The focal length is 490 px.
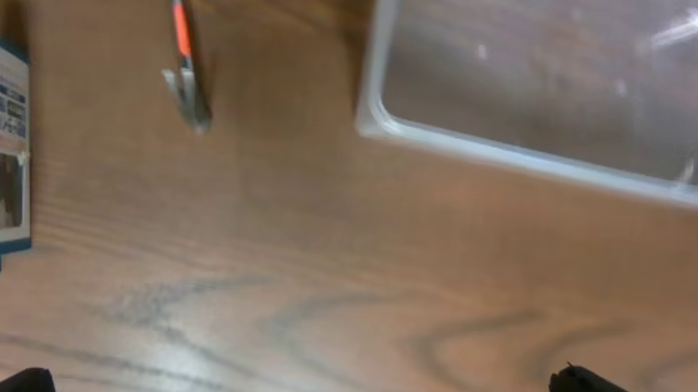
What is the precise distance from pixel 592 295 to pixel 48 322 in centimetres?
40.8

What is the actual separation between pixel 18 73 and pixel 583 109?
0.407 m

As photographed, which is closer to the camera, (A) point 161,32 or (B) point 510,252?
(A) point 161,32

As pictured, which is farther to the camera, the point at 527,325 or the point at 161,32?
the point at 527,325

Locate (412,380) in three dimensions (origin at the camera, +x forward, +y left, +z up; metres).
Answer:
(0.364, -0.047, -0.140)

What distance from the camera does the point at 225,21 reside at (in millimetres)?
340

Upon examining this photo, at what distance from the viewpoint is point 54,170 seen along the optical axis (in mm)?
315

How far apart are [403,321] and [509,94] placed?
0.190m

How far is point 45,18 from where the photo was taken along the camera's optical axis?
316 mm

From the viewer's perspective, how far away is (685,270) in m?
0.412

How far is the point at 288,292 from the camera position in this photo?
346 millimetres

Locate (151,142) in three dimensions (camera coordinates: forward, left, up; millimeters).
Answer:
(328, 137, 37)

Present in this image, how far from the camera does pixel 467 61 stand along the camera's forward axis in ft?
1.232

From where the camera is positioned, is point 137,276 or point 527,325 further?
point 527,325

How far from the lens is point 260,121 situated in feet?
1.128

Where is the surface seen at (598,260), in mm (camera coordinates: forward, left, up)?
(396, -198, -52)

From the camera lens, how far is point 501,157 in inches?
14.99

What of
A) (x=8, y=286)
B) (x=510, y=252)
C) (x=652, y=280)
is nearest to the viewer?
(x=8, y=286)

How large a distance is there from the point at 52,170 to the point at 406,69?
25.9 cm

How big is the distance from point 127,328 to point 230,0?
0.241 m

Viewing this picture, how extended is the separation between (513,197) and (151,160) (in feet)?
0.885

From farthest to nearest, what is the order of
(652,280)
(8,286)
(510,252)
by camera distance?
(652,280) → (510,252) → (8,286)

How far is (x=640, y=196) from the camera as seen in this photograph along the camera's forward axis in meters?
0.405
